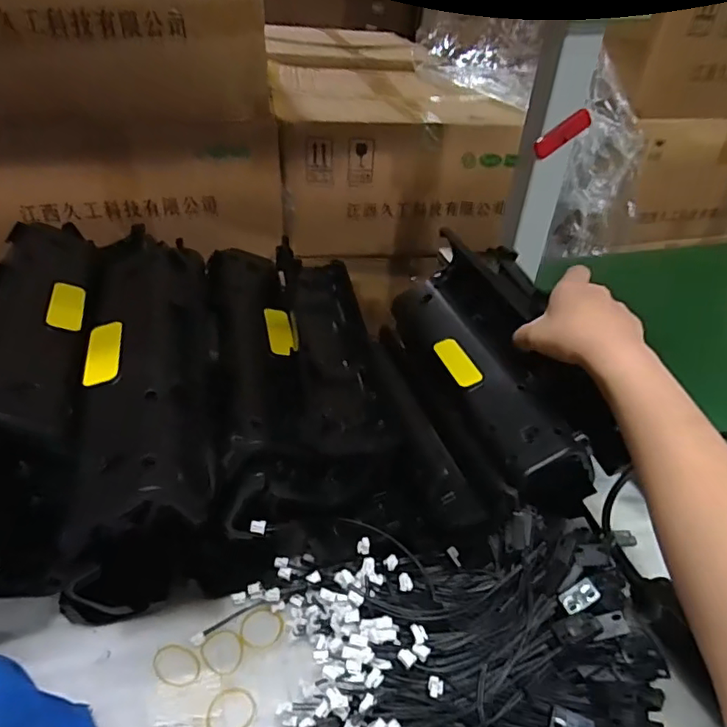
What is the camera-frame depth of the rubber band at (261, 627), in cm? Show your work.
Edges: (239, 628), (284, 628)
True size across the view ≈ 3.3 cm
Apparent size = 284 − 239 = 45 px
Focal length ≈ 560 px
Depth = focal length × true size / apparent size = 560 × 3.3 / 45 = 41.1 cm
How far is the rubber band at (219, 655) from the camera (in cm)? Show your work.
Edges: (222, 630), (222, 675)
True size across the view ≈ 3.2 cm
Apparent size = 675 − 630 = 45 px
Depth = focal length × true size / apparent size = 560 × 3.2 / 45 = 39.8 cm
